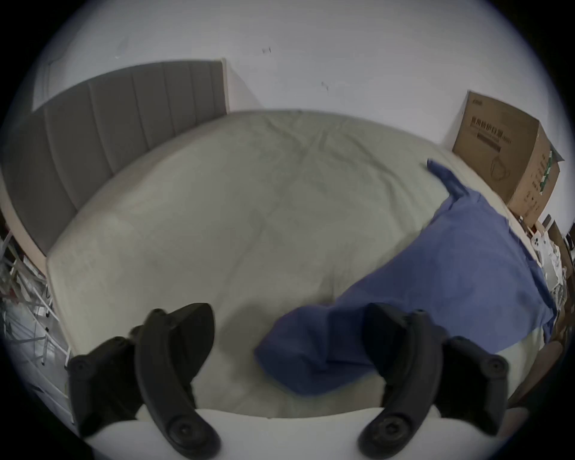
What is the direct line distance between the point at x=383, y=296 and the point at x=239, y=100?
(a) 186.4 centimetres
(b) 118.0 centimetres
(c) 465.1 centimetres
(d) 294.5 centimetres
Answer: (b) 118.0 centimetres
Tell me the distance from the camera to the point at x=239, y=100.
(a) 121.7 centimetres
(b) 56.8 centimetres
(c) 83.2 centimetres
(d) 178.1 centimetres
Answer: (c) 83.2 centimetres
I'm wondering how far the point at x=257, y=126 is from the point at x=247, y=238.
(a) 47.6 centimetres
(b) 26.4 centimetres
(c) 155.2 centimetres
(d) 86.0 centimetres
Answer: (a) 47.6 centimetres
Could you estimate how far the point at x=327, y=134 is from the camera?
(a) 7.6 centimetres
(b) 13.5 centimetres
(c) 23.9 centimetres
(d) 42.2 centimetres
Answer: (d) 42.2 centimetres
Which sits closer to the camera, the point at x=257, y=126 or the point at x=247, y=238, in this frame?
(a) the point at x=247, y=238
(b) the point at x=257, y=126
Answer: (a) the point at x=247, y=238
